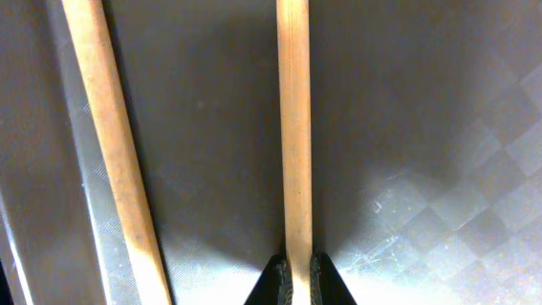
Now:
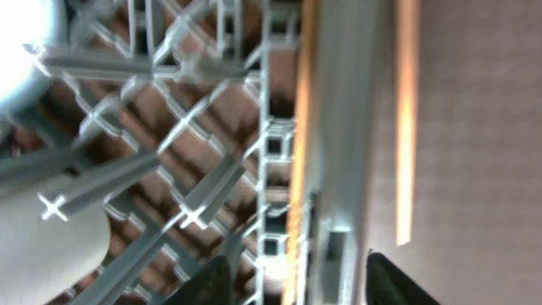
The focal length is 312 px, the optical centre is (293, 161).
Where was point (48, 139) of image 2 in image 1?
out of view
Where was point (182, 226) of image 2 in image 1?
out of view
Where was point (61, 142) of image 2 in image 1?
out of view
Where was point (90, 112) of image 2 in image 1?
out of view
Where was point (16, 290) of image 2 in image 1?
out of view
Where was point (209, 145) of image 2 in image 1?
out of view
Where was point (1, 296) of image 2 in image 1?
out of view
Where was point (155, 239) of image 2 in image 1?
out of view
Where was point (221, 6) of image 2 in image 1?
out of view
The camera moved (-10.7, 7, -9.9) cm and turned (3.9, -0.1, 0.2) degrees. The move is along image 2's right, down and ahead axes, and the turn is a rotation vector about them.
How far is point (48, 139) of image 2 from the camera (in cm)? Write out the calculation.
Match in image 1: out of view, so can't triangulate
Depth: about 18.4 cm
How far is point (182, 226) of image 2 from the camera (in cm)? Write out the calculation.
Match in image 1: out of view, so can't triangulate
Depth: about 21.3 cm
